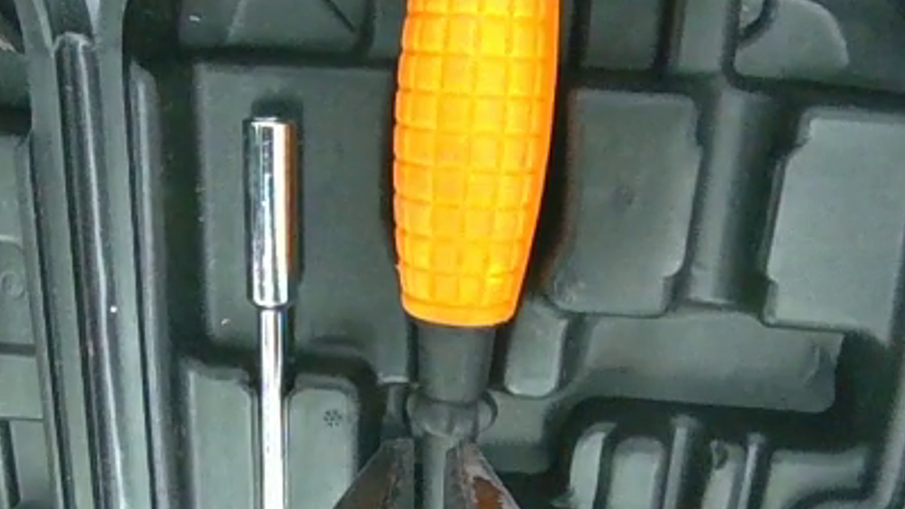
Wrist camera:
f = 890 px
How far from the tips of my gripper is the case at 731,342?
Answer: 0.077 m
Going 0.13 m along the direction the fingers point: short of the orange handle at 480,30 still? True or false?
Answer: false
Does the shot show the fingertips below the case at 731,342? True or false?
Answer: true
